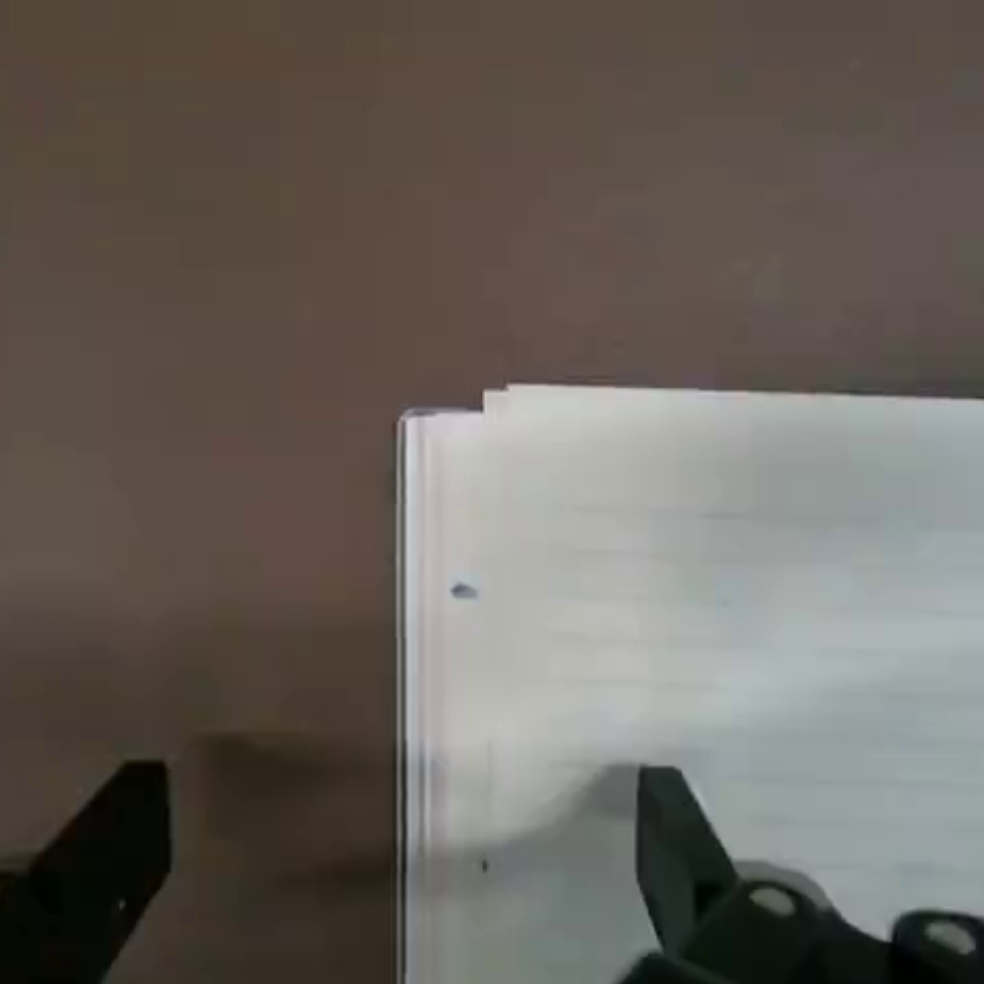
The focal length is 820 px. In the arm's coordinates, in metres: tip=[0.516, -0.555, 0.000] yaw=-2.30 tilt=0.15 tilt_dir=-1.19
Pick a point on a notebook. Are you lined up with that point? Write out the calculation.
Notebook: pixel (836, 607)
Spot straight below the gripper: (407, 778)
Offset right in the picture ≈ 0.081 m
Offset up in the picture ≈ 0.032 m
Picture right, in the arm's axes = (cos(yaw), sin(yaw)) = (cos(-2.30), sin(-2.30)) = (-0.666, -0.746)
Picture up, in the arm's axes = (-sin(yaw), cos(yaw)) = (0.746, -0.666)
Move = offset right · picture right + offset up · picture up = 0.081 · (-0.666, -0.746) + 0.032 · (0.746, -0.666) = (-0.030, -0.082) m
New position = tip + move = (0.516, -0.555) + (-0.030, -0.082) = (0.486, -0.637) m
Length of the move = √((-0.030)² + (-0.082)²) = 0.087 m
Lined up (within 0.02 m)? 0.087 ≥ 0.02, so no
